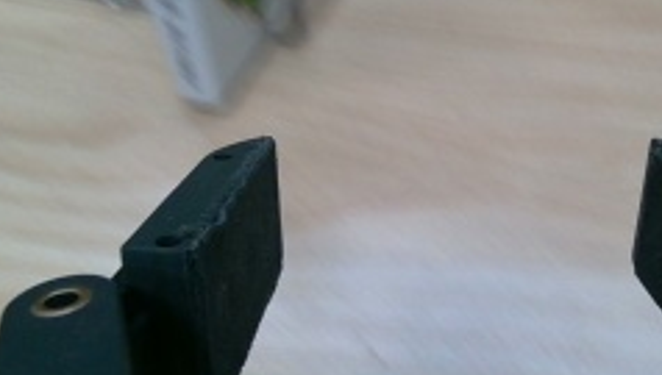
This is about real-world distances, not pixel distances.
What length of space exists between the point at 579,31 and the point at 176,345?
7.53 inches

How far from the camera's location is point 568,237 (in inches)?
6.31

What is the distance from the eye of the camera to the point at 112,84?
21.7 cm

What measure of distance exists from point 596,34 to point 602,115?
4.1cm

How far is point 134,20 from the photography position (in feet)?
0.782

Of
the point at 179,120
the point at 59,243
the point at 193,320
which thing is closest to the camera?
the point at 193,320

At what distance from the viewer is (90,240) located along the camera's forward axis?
0.583 ft

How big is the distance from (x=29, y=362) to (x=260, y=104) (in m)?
0.148

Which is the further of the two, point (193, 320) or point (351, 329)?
point (351, 329)

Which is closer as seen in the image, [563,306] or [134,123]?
[563,306]

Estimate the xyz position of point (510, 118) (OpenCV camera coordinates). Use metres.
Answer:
(0.058, -0.022, 0.189)

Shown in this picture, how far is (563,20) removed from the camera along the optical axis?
216mm

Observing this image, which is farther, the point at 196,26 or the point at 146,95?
the point at 146,95

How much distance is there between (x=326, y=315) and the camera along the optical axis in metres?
0.155

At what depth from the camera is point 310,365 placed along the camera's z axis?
149 millimetres

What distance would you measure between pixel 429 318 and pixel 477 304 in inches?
0.50

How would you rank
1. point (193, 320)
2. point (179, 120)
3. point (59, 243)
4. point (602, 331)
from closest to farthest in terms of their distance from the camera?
1. point (193, 320)
2. point (602, 331)
3. point (59, 243)
4. point (179, 120)

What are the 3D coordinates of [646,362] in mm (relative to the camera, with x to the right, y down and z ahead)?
(76, 42, 138)

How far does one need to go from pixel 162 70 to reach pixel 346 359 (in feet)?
0.411

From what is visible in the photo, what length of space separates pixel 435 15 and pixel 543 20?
4.1cm

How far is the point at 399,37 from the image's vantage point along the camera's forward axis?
0.218 metres

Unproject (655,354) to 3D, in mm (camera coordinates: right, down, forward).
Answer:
(78, 41, 139)

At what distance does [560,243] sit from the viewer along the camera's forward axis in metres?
0.160
